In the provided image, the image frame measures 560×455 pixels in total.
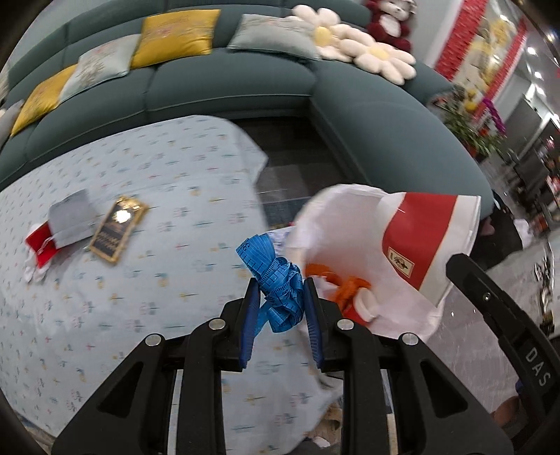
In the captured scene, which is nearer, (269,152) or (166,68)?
(166,68)

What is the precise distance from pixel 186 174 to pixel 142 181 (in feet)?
0.249

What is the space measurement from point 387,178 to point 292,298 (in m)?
0.528

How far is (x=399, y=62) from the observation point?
34.93 inches

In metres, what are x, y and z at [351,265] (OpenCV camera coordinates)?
(0.151, 0.082, 0.438)

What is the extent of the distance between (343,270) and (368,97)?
26.32 inches

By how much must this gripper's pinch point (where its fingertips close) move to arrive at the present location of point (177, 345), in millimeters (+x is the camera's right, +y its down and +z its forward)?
(-40, 12, -62)

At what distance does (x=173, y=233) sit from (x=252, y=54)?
91.3 centimetres

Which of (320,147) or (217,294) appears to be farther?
(320,147)

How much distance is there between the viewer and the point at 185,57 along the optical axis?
0.668 meters

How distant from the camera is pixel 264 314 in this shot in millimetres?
119

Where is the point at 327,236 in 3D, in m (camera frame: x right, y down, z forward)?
(0.086, 0.017, 0.393)

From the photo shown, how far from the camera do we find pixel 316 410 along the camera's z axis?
17.1 centimetres

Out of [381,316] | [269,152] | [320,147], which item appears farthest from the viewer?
[320,147]

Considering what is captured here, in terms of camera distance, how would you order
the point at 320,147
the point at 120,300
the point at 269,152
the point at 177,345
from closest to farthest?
the point at 177,345 → the point at 120,300 → the point at 269,152 → the point at 320,147

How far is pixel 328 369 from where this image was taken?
0.210 feet

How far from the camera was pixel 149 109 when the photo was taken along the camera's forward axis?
0.605m

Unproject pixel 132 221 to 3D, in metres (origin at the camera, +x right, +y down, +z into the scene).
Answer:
(-0.194, -0.007, 0.235)

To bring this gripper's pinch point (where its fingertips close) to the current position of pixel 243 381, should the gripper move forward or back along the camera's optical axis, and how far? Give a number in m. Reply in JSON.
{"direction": "forward", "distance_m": 0.049}

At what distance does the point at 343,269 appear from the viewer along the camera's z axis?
449mm

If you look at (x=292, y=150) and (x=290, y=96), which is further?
(x=292, y=150)

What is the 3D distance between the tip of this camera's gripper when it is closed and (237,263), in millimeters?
126

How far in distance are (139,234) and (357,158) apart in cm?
60.2

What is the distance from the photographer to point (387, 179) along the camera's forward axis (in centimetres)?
52.5

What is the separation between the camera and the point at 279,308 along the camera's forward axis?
0.115m

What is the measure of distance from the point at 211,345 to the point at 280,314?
0.056 m

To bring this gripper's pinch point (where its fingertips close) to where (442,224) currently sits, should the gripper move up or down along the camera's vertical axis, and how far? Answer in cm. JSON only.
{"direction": "up", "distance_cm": 3.7}
